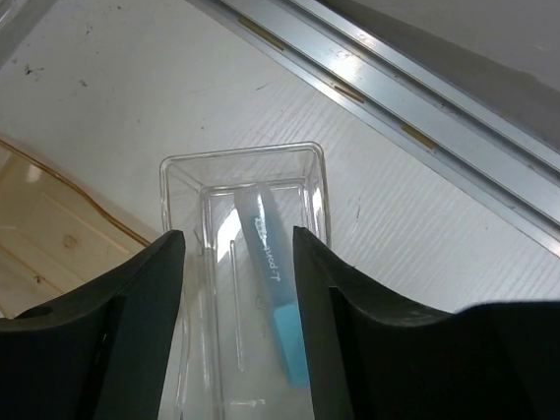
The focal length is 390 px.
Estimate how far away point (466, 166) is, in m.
0.249
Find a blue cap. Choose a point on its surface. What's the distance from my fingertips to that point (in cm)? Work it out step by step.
Where the fingertips would meet: at (238, 237), depth ≈ 14.9 cm
Blue cap: at (285, 317), depth ≈ 21.7 cm
Forward = object depth - fingertip depth = 21.7 - 14.9 = 6.8 cm
Right of the fingertips ≈ 2.4 cm
Down from the fingertips ≈ 5.4 cm
Straight-line distance = sqrt(forward^2 + right^2 + down^2) = sqrt(6.8^2 + 2.4^2 + 5.4^2) = 9.0 cm
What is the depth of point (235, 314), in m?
0.224
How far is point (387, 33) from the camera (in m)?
0.279
